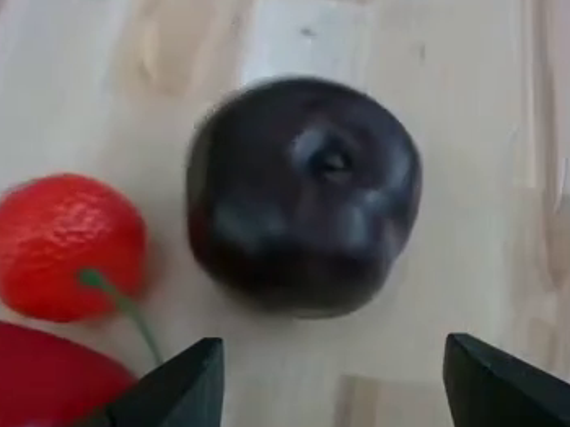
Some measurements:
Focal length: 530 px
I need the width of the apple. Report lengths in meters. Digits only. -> 0.053
